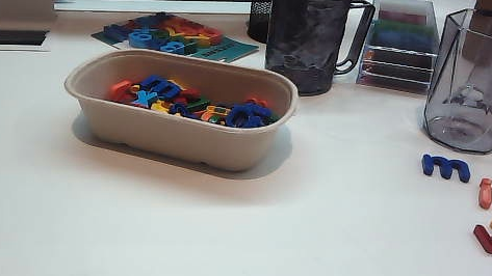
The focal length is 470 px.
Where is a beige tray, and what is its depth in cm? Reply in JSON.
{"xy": [229, 148], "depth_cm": 34.7}
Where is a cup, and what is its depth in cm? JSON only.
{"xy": [310, 8], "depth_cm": 44.0}
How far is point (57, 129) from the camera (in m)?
0.417
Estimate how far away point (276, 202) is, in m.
0.342
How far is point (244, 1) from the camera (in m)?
0.689
